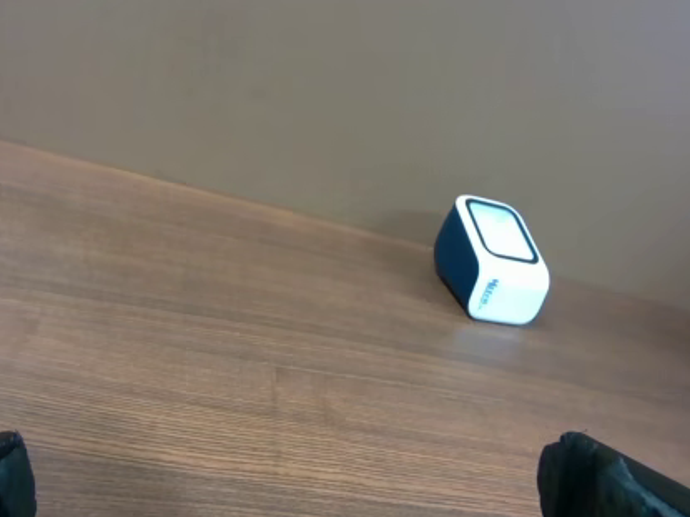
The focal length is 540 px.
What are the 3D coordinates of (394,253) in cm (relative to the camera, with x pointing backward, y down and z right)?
(-62.6, -0.5, 5.5)

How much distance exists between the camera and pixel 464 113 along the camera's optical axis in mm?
609

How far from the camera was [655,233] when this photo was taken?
0.73 metres

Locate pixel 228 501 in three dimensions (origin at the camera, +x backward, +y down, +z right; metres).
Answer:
(-0.276, 0.128, -0.061)

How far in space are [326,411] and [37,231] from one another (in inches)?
10.84

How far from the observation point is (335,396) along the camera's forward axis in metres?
0.38

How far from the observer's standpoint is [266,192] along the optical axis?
0.62 meters

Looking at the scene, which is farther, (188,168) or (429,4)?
(188,168)

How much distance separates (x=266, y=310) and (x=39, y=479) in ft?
0.73

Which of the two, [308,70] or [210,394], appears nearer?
[210,394]

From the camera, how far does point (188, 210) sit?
0.55m

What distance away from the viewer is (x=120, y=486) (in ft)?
0.85

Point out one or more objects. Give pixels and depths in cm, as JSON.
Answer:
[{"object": "scanner", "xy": [491, 260], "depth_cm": 54.0}]

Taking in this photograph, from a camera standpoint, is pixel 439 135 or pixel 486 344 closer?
pixel 486 344

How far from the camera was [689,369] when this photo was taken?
632mm

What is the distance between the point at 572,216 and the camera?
69.9cm

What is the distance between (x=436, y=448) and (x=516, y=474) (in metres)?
0.06

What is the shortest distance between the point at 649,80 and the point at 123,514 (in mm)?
656
